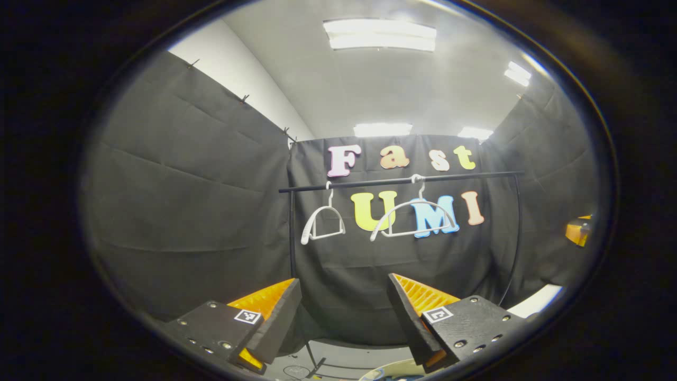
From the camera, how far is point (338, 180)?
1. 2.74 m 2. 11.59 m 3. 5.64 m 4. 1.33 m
4
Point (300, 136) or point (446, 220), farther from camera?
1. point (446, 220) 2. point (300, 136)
2
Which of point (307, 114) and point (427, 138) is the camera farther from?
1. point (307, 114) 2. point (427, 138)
1
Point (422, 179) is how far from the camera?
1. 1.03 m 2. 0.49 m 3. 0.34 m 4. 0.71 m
2
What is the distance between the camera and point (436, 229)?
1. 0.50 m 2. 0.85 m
1
